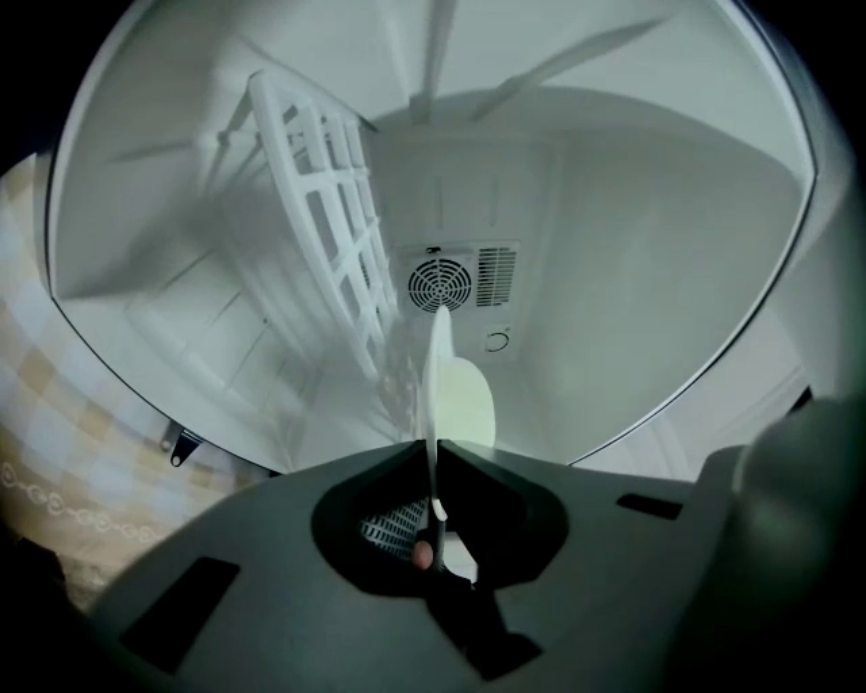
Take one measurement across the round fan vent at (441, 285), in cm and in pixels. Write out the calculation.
Real size ~ 7.5 cm
Edge pixels: (409, 285), (470, 285)
Size in the image = 470 - 409 = 61 px
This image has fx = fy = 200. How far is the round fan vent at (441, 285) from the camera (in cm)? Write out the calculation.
Distance from the camera = focal length * real size / size in the image = 200 * 7.5 / 61 = 24.6 cm
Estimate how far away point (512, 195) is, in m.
0.174
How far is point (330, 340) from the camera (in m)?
0.318
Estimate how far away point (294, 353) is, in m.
0.299
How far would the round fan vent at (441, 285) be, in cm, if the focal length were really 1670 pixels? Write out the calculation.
Distance from the camera = focal length * real size / size in the image = 1670 * 7.5 / 61 = 205.3 cm
